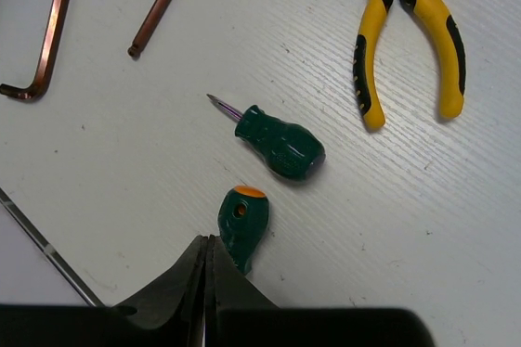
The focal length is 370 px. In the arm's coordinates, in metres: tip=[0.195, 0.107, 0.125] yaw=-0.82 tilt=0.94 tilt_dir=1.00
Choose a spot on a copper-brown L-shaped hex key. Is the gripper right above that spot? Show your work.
Copper-brown L-shaped hex key: pixel (36, 89)
Where the gripper would land: (258, 231)
Error right in the picture: about -0.204 m
Error up in the picture: about 0.117 m
Picture right, in the arm's axes = (cos(yaw), sin(yaw)) = (cos(-0.82), sin(-0.82)) = (0.682, -0.731)
Picture up, in the arm's axes = (-sin(yaw), cos(yaw)) = (0.731, 0.682)
Move = error right * picture right + error up * picture up = -0.204 * (0.682, -0.731) + 0.117 * (0.731, 0.682) = (-0.054, 0.229) m
Goal = tip + move = (0.195, 0.107) + (-0.054, 0.229) = (0.141, 0.336) m
Distance to move = sqrt((-0.054)^2 + 0.229^2) = 0.235 m
Lined up (within 0.02 m)? 0.235 >= 0.02, so no
